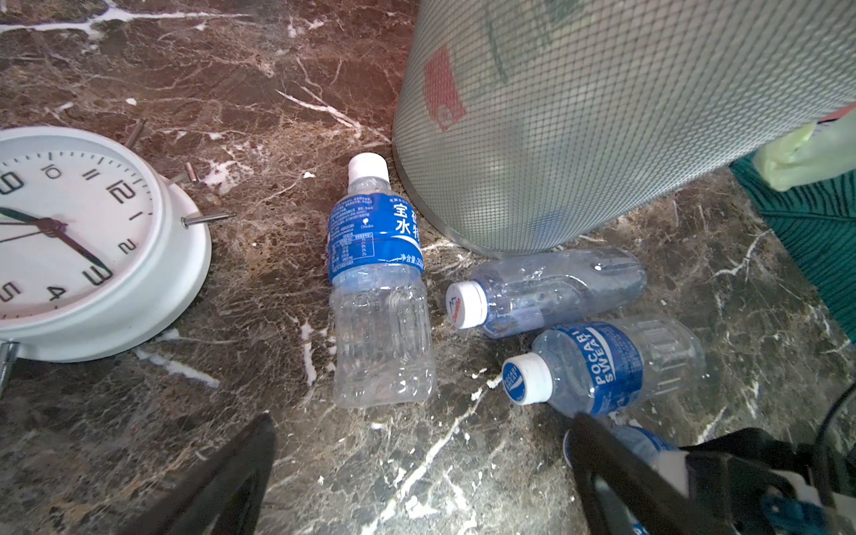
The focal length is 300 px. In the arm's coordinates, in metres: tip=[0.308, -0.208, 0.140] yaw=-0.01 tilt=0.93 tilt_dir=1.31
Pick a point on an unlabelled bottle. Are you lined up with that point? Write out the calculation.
Unlabelled bottle: pixel (547, 292)
Spot straight below the gripper: (357, 417)
Error right in the picture ≈ 0.127 m
Error up in the picture ≈ 0.077 m
Picture right, in the arm's axes = (cos(yaw), sin(yaw)) = (cos(-0.01), sin(-0.01)) = (1.000, -0.010)
Picture up, in the arm's axes = (-sin(yaw), cos(yaw)) = (0.010, 1.000)
Move = error right × picture right + error up × picture up = 0.127 × (1.000, -0.010) + 0.077 × (0.010, 1.000) = (0.128, 0.076) m
New position = tip + move = (0.308, -0.208) + (0.128, 0.076) = (0.436, -0.132) m
Length of the move = √(0.128² + 0.076²) = 0.149 m
Lined up (within 0.02 m)? 0.149 ≥ 0.02, so no
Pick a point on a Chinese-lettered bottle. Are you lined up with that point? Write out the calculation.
Chinese-lettered bottle: pixel (378, 281)
Spot straight below the gripper: (357, 417)
Error right in the picture ≈ -0.002 m
Error up in the picture ≈ 0.070 m
Picture right, in the arm's axes = (cos(yaw), sin(yaw)) = (cos(-0.01), sin(-0.01)) = (1.000, -0.010)
Picture up, in the arm's axes = (-sin(yaw), cos(yaw)) = (0.010, 1.000)
Move = error right × picture right + error up × picture up = -0.002 × (1.000, -0.010) + 0.070 × (0.010, 1.000) = (-0.001, 0.070) m
New position = tip + move = (0.308, -0.208) + (-0.001, 0.070) = (0.307, -0.138) m
Length of the move = √((-0.001)² + 0.070²) = 0.070 m
Lined up (within 0.02 m)? 0.070 ≥ 0.02, so no
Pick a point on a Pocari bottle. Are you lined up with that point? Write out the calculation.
Pocari bottle: pixel (602, 364)
Spot straight below the gripper: (357, 417)
Error right in the picture ≈ 0.155 m
Error up in the picture ≈ 0.029 m
Picture right, in the arm's axes = (cos(yaw), sin(yaw)) = (cos(-0.01), sin(-0.01)) = (1.000, -0.010)
Picture up, in the arm's axes = (-sin(yaw), cos(yaw)) = (0.010, 1.000)
Move = error right × picture right + error up × picture up = 0.155 × (1.000, -0.010) + 0.029 × (0.010, 1.000) = (0.155, 0.027) m
New position = tip + move = (0.308, -0.208) + (0.155, 0.027) = (0.463, -0.181) m
Length of the move = √(0.155² + 0.027²) = 0.157 m
Lined up (within 0.02 m)? 0.157 ≥ 0.02, so no
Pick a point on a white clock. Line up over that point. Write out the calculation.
White clock: pixel (77, 240)
Spot straight below the gripper: (357, 417)
Error right in the picture ≈ -0.155 m
Error up in the picture ≈ 0.079 m
Picture right, in the arm's axes = (cos(yaw), sin(yaw)) = (cos(-0.01), sin(-0.01)) = (1.000, -0.010)
Picture up, in the arm's axes = (-sin(yaw), cos(yaw)) = (0.010, 1.000)
Move = error right × picture right + error up × picture up = -0.155 × (1.000, -0.010) + 0.079 × (0.010, 1.000) = (-0.154, 0.081) m
New position = tip + move = (0.308, -0.208) + (-0.154, 0.081) = (0.154, -0.127) m
Length of the move = √((-0.154)² + 0.081²) = 0.174 m
Already lined up (within 0.02 m)? 0.174 ≥ 0.02, so no
